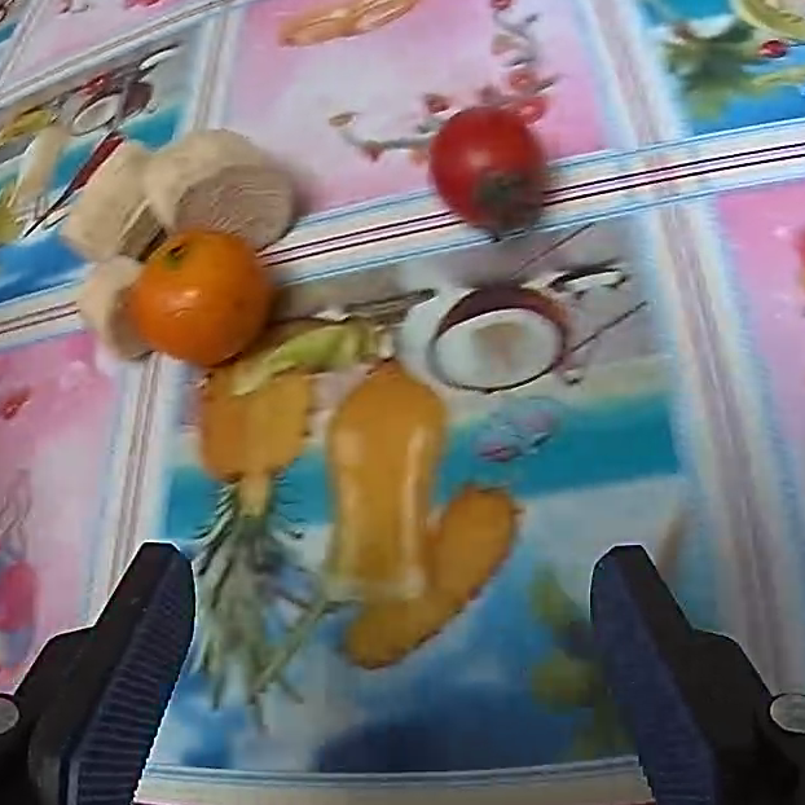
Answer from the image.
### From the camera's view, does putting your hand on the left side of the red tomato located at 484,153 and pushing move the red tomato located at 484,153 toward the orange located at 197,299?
no

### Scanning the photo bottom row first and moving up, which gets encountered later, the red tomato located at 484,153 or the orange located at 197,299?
the red tomato

